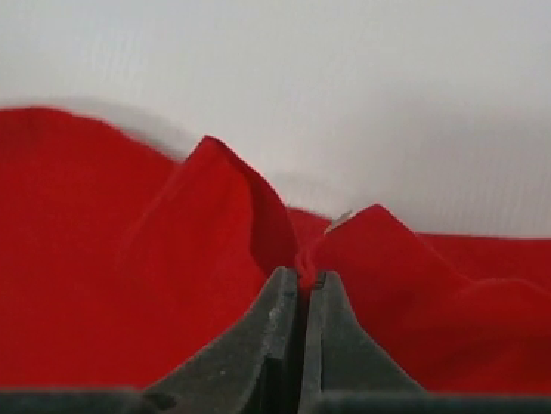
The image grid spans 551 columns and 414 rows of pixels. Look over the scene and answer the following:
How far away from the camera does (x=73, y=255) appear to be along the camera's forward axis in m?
0.327

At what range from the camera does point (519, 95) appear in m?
0.278

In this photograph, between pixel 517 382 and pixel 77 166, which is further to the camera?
pixel 77 166

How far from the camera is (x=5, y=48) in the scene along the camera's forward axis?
1.156ft

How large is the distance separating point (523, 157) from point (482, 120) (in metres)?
0.025

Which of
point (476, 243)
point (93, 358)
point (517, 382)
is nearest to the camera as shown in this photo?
point (517, 382)

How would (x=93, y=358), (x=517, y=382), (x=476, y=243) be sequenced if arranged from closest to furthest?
(x=517, y=382) → (x=476, y=243) → (x=93, y=358)

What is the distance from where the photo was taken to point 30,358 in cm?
33.1

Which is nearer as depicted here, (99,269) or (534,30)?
(534,30)

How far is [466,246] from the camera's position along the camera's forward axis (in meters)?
0.273

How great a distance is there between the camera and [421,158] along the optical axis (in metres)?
0.287

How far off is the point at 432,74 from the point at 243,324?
21.4 cm

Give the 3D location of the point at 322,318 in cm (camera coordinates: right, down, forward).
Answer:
(0.8, 1.9, 10.9)

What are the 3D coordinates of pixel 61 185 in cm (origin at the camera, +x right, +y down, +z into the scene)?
(-10.6, -1.1, 33.1)

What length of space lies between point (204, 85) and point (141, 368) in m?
0.140

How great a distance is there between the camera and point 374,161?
11.51 inches

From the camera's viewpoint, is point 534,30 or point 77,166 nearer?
point 534,30

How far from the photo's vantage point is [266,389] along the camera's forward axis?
0.080 metres

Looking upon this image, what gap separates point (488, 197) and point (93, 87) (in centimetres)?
20.3

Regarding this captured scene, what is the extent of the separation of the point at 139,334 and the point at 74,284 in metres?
0.043

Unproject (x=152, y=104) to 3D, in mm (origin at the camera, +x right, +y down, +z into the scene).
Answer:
(-60, -51, 326)

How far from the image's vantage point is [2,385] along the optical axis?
334mm

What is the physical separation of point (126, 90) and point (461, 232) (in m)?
0.180
